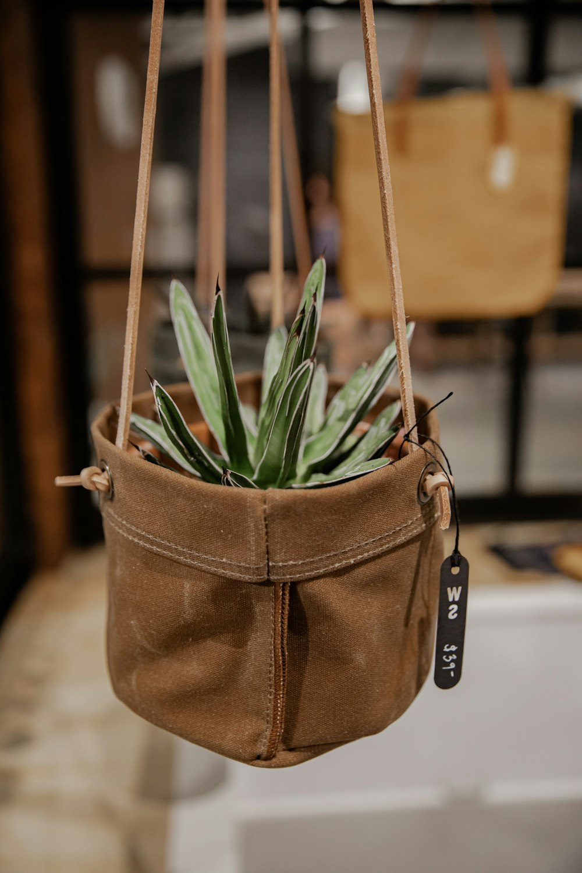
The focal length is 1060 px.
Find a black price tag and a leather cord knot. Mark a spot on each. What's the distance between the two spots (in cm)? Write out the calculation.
Black price tag: at (450, 621), depth: about 54.6 cm
Leather cord knot: at (87, 480), depth: about 54.1 cm
Gap across the image: about 20.0 cm
Depth gap = 54.6 - 54.1 = 0.5 cm
Straight-line distance = sqrt(gap across the image^2 + depth gap^2) = sqrt(20.0^2 + 0.5^2) = 20.0 cm
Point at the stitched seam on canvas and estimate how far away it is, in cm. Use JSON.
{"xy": [270, 656], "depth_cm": 51.2}
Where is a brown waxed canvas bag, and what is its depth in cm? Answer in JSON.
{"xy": [268, 600], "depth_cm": 50.6}
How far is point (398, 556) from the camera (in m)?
0.529
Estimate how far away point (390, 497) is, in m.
0.514
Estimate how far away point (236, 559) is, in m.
0.500
